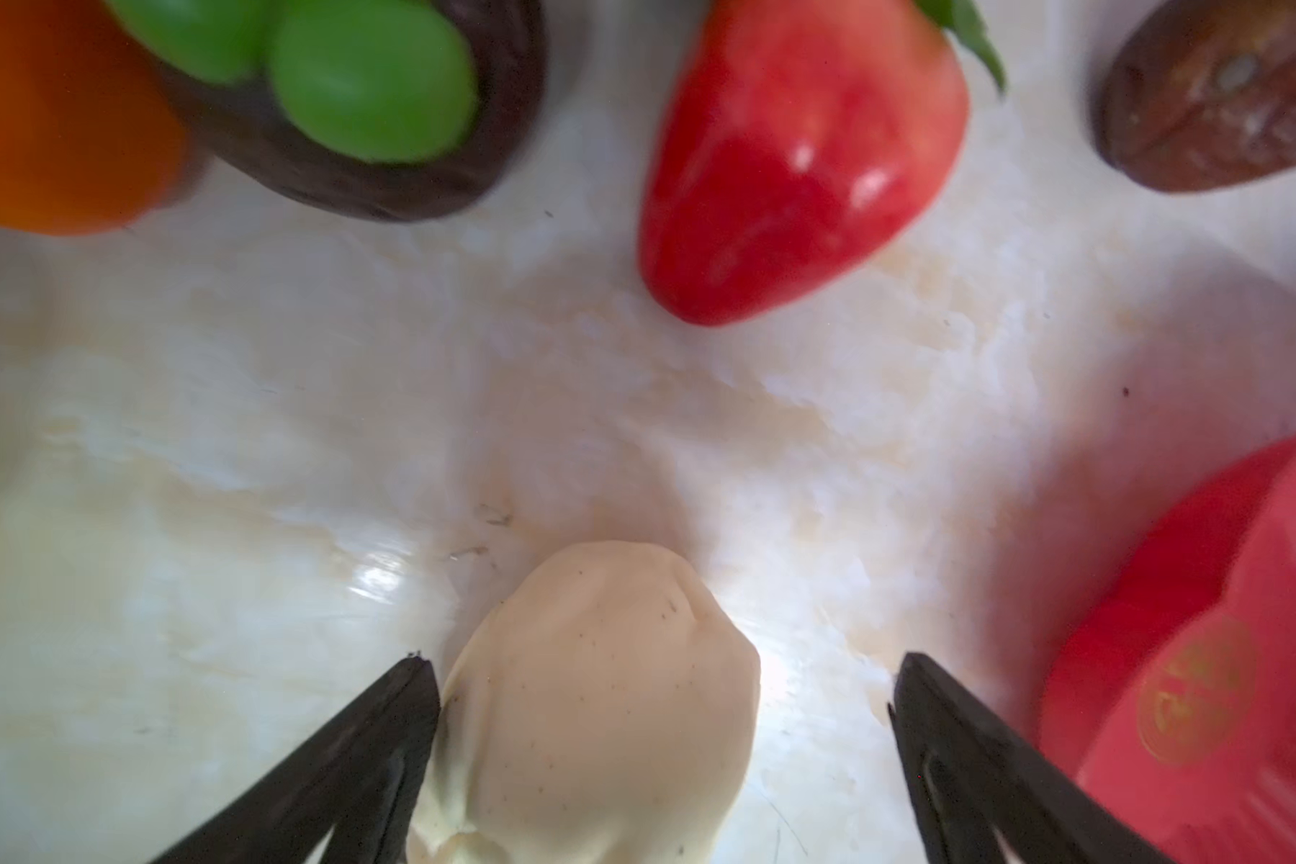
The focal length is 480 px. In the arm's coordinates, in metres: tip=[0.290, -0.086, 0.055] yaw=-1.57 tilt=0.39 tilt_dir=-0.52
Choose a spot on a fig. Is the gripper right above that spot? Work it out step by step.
Fig: at (1225, 97)
Spot straight below the gripper: (626, 581)
Error right in the picture ≈ 0.142 m
Error up in the picture ≈ 0.118 m
Picture right, in the arm's axes = (cos(yaw), sin(yaw)) = (cos(-1.57), sin(-1.57)) = (0.001, -1.000)
Picture up, in the arm's axes = (-sin(yaw), cos(yaw)) = (1.000, 0.001)
Move = error right · picture right + error up · picture up = 0.142 · (0.001, -1.000) + 0.118 · (1.000, 0.001) = (0.118, -0.142) m
New position = tip + move = (0.290, -0.086) + (0.118, -0.142) = (0.408, -0.228) m
Distance to move = √(0.118² + (-0.142)²) = 0.185 m
Lined up (within 0.02 m)? 0.185 ≥ 0.02, so no
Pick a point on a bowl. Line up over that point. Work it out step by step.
Bowl: at (1186, 597)
Spot straight below the gripper: (626, 581)
Error right in the picture ≈ 0.141 m
Error up in the picture ≈ 0.002 m
Picture right, in the arm's axes = (cos(yaw), sin(yaw)) = (cos(-1.57), sin(-1.57)) = (0.001, -1.000)
Picture up, in the arm's axes = (-sin(yaw), cos(yaw)) = (1.000, 0.001)
Move = error right · picture right + error up · picture up = 0.141 · (0.001, -1.000) + 0.002 · (1.000, 0.001) = (0.002, -0.141) m
New position = tip + move = (0.290, -0.086) + (0.002, -0.141) = (0.292, -0.227) m
Distance to move = √(0.002² + (-0.141)²) = 0.141 m
Already lined up (within 0.02 m)? 0.141 ≥ 0.02, so no
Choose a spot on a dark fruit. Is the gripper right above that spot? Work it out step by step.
Dark fruit: at (396, 191)
Spot straight below the gripper: (626, 581)
Error right in the picture ≈ -0.043 m
Error up in the picture ≈ 0.087 m
Picture right, in the arm's axes = (cos(yaw), sin(yaw)) = (cos(-1.57), sin(-1.57)) = (0.001, -1.000)
Picture up, in the arm's axes = (-sin(yaw), cos(yaw)) = (1.000, 0.001)
Move = error right · picture right + error up · picture up = -0.043 · (0.001, -1.000) + 0.087 · (1.000, 0.001) = (0.087, 0.043) m
New position = tip + move = (0.290, -0.086) + (0.087, 0.043) = (0.377, -0.043) m
Distance to move = √(0.087² + 0.043²) = 0.097 m
Lined up (within 0.02 m)? 0.097 ≥ 0.02, so no
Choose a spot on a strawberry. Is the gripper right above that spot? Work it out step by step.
Strawberry: at (798, 149)
Spot straight below the gripper: (626, 581)
Error right in the picture ≈ 0.026 m
Error up in the picture ≈ 0.095 m
Picture right, in the arm's axes = (cos(yaw), sin(yaw)) = (cos(-1.57), sin(-1.57)) = (0.001, -1.000)
Picture up, in the arm's axes = (-sin(yaw), cos(yaw)) = (1.000, 0.001)
Move = error right · picture right + error up · picture up = 0.026 · (0.001, -1.000) + 0.095 · (1.000, 0.001) = (0.095, -0.026) m
New position = tip + move = (0.290, -0.086) + (0.095, -0.026) = (0.385, -0.112) m
Distance to move = √(0.095² + (-0.026)²) = 0.098 m
Lined up (within 0.02 m)? 0.098 ≥ 0.02, so no
